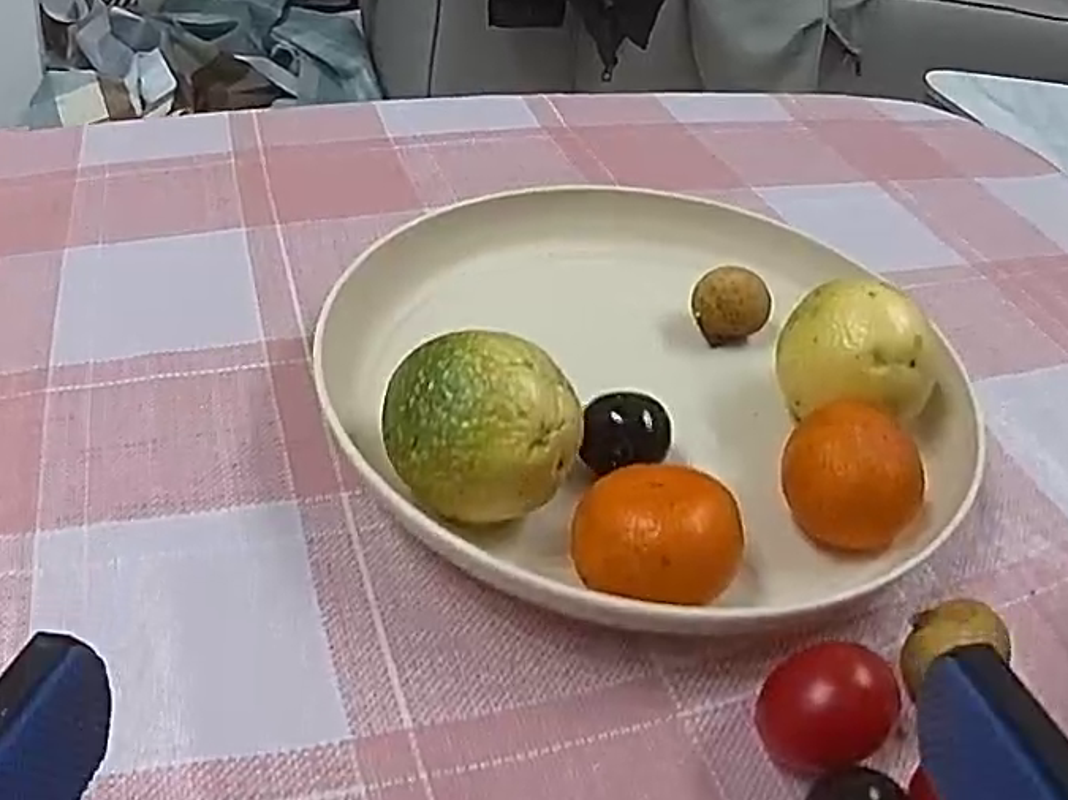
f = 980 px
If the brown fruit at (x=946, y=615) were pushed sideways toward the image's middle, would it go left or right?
Left
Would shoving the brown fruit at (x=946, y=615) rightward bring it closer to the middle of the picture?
No
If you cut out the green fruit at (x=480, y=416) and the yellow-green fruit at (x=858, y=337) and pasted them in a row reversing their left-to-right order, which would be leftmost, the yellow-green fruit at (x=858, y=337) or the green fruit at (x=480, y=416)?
The yellow-green fruit
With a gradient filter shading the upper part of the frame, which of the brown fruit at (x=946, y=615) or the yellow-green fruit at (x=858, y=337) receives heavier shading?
The yellow-green fruit
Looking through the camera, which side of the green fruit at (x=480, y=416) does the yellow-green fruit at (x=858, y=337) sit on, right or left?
Right
